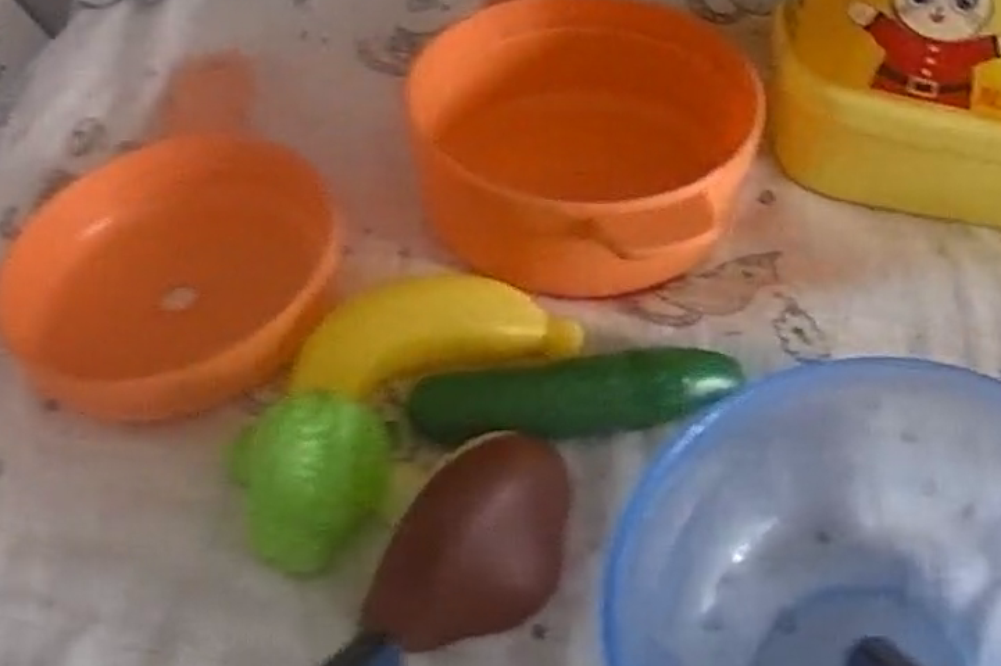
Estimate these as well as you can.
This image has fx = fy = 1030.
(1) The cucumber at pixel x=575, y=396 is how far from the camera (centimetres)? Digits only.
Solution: 23.0
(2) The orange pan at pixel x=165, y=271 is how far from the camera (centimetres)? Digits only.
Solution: 25.7
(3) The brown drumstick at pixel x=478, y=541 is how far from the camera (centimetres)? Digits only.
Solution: 20.2
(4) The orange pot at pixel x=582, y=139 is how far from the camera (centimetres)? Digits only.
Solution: 28.3
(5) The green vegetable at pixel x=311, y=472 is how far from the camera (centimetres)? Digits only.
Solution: 19.8
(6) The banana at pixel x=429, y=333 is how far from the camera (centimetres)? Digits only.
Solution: 22.8
